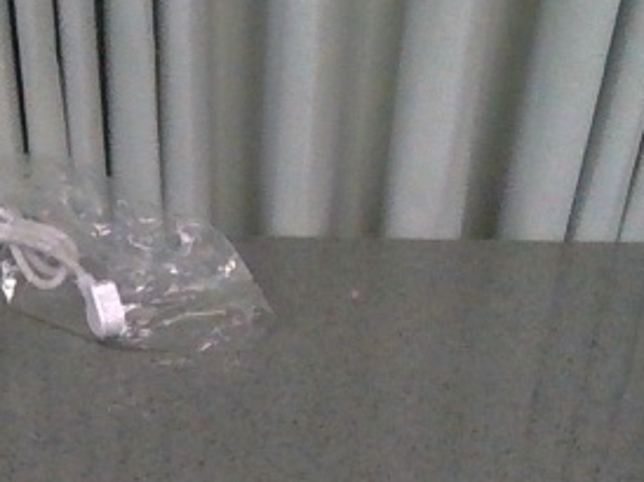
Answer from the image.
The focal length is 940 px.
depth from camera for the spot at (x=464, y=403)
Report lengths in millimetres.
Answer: 510 millimetres, roughly.
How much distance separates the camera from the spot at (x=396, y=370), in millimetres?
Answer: 535 millimetres or so.
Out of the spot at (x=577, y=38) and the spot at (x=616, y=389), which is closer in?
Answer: The spot at (x=616, y=389) is the nearer one.
